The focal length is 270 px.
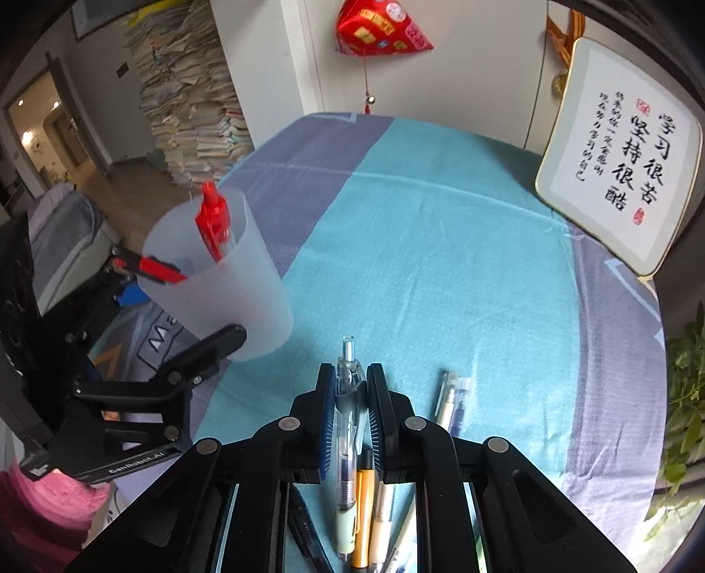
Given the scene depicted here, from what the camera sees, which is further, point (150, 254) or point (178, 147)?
point (178, 147)

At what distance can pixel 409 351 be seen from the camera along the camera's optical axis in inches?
6.91

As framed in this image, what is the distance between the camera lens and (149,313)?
0.688 feet

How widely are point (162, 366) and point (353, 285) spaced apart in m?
0.14

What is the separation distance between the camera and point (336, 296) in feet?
0.67

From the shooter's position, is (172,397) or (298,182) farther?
(298,182)

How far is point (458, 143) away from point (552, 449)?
367 mm

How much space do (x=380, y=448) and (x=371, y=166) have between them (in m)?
0.29

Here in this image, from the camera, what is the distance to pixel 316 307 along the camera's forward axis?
19.9cm

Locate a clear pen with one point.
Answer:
(347, 418)

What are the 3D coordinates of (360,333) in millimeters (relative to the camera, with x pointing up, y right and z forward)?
(-22, 7, 186)

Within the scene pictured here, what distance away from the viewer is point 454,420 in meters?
0.14

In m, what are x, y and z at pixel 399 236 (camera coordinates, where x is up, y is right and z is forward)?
(0.057, 0.043, 0.228)

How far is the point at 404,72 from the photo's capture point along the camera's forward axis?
42.5cm

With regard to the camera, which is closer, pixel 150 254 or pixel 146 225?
pixel 150 254

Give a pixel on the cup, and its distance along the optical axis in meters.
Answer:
(238, 282), 0.121 meters

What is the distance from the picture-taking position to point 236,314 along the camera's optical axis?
135 mm

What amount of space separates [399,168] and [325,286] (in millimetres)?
177

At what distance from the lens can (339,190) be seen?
26.8 centimetres
